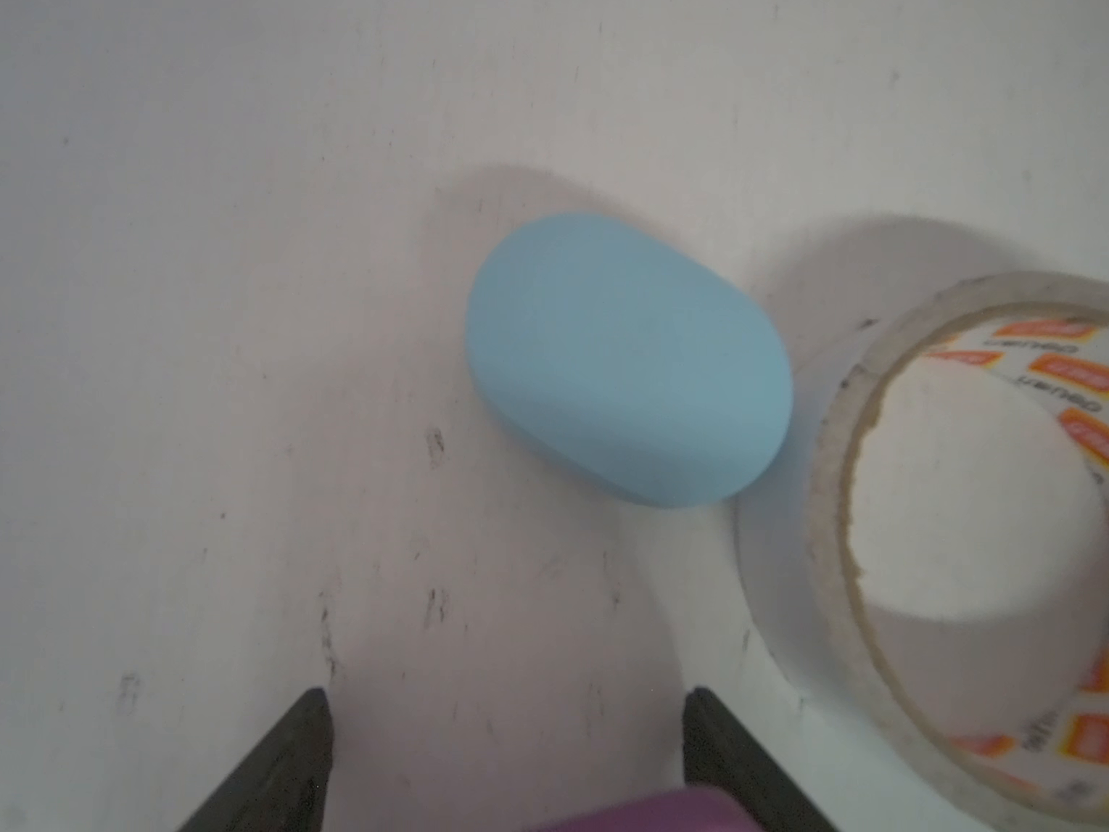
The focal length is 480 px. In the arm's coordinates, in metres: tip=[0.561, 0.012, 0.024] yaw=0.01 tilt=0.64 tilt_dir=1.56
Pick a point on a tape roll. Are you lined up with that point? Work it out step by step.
Tape roll: pixel (829, 489)
Going straight down, the gripper lands at: (490, 706)
Gap right in the picture ≈ 0.057 m
Gap up in the picture ≈ 0.039 m
Picture right, in the arm's axes = (cos(yaw), sin(yaw)) = (cos(0.01), sin(0.01)) = (1.000, 0.010)
Picture up, in the arm's axes = (-sin(yaw), cos(yaw)) = (-0.010, 1.000)
Move = gap right × picture right + gap up × picture up = 0.057 × (1.000, 0.010) + 0.039 × (-0.010, 1.000) = (0.057, 0.040) m
New position = tip + move = (0.561, 0.012) + (0.057, 0.040) = (0.618, 0.052) m
Distance to move = √(0.057² + 0.040²) = 0.070 m
Lined up (within 0.02 m)? 0.070 ≥ 0.02, so no
